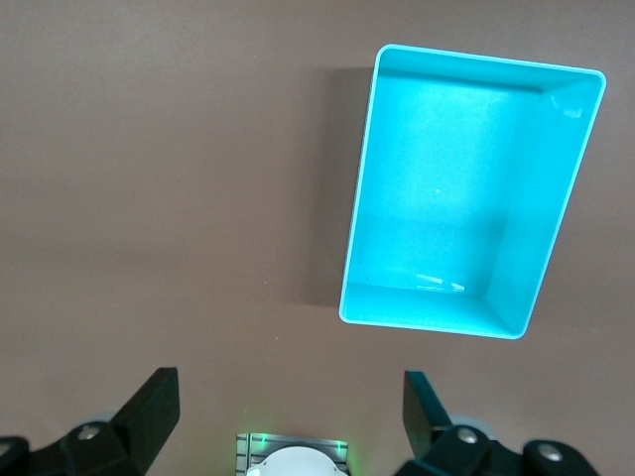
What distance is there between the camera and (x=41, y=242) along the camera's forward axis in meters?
0.558

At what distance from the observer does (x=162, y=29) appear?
0.472 m

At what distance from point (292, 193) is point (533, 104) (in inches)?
13.29

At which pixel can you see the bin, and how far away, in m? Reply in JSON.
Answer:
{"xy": [556, 198], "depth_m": 0.432}

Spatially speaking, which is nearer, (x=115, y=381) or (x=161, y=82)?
(x=161, y=82)

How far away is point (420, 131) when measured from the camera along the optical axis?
50.8 centimetres

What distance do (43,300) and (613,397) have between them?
36.85 inches

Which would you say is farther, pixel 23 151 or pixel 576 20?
pixel 23 151

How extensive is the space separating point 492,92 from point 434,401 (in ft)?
1.571

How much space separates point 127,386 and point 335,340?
0.358 metres

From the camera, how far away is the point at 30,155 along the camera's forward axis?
0.519 metres

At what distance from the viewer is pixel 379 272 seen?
57.2 cm

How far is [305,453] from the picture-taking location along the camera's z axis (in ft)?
2.149

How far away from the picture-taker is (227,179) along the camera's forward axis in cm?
52.9

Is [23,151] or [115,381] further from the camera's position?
[115,381]

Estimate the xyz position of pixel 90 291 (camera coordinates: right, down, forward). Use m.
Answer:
(-0.350, 0.079, 0.582)

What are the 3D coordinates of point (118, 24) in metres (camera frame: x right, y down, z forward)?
(-0.249, -0.266, 0.470)

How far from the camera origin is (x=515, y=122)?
0.502m
